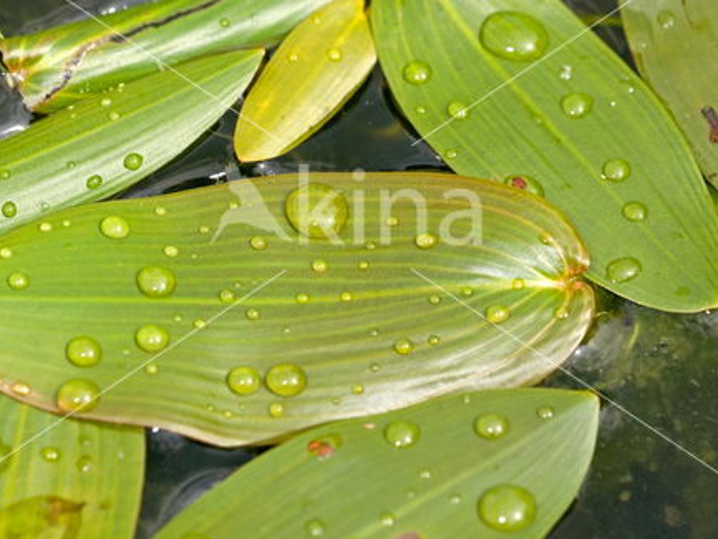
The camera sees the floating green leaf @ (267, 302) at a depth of 6.7 inches.
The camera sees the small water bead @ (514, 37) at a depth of 7.4 inches.
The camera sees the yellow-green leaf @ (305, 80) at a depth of 7.4 inches.
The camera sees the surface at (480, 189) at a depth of 7.0 inches.
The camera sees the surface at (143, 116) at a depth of 7.2 inches.
